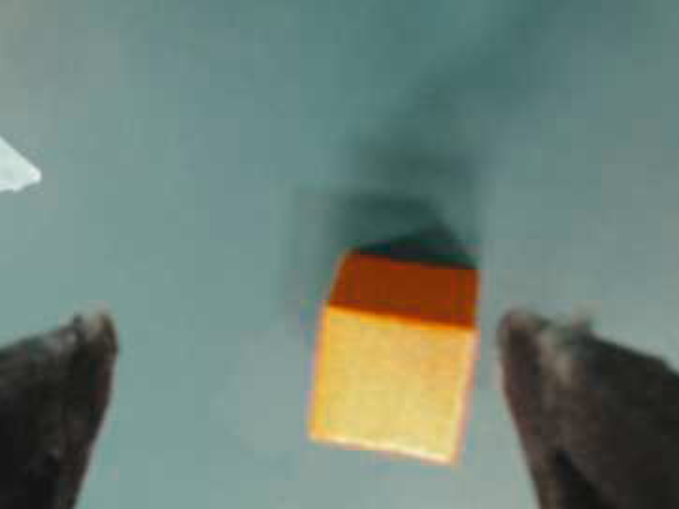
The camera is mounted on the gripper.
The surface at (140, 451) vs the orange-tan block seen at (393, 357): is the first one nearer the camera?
No.
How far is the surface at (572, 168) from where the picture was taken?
~19.0 centimetres.
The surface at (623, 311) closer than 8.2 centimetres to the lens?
No.
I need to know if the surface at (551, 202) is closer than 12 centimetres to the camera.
No.
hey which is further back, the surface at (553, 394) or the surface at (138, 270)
The surface at (138, 270).
